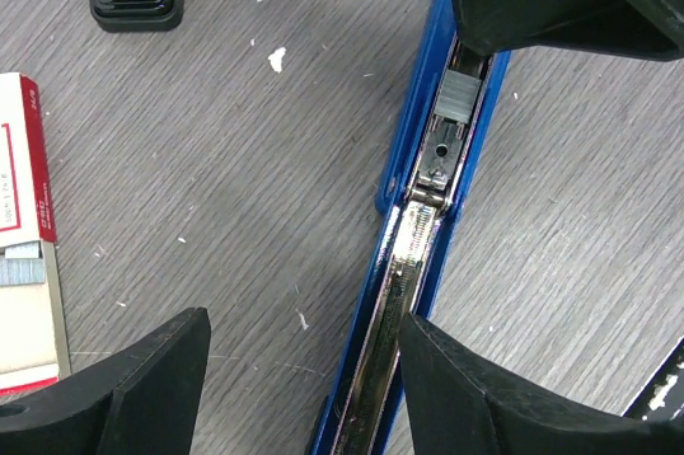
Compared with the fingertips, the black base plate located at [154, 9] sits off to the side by six centimetres left.
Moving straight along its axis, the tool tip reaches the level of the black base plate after twelve centimetres.
